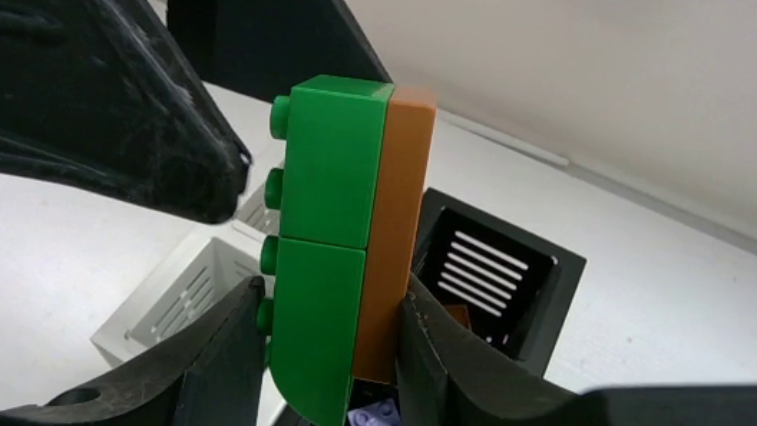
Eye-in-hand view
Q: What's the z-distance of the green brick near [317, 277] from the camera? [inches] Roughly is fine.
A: 5 in
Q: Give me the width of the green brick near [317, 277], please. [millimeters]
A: 19 mm
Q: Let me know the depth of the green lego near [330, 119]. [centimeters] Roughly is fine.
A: 11 cm
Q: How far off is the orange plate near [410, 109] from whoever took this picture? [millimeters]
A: 109 mm
